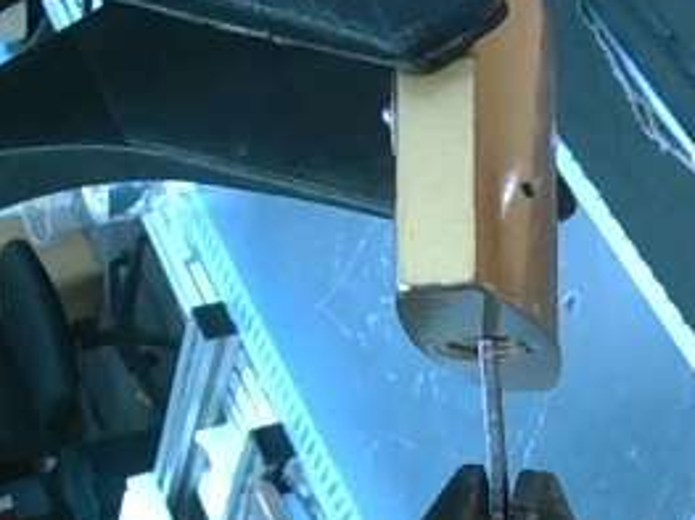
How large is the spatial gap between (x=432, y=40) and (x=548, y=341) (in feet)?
0.13

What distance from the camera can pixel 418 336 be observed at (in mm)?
129

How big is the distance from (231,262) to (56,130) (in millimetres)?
650

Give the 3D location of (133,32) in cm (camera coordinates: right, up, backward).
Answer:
(-3.4, 3.7, -20.1)

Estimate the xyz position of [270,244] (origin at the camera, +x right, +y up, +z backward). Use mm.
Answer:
(-47, 9, -777)

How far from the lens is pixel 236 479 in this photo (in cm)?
84.3

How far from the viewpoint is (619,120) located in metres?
0.44

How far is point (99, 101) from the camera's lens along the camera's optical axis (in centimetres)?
20.0

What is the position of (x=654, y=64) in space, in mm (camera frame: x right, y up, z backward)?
(116, 74, -422)

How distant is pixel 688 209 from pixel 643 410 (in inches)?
3.62

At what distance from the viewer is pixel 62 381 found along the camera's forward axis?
3403mm

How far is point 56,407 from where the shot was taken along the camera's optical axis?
3.45 metres

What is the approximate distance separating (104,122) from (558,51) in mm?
303

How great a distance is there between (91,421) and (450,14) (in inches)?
146.69

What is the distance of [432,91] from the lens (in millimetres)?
119

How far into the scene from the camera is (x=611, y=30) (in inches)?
17.22

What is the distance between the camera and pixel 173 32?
0.20 metres
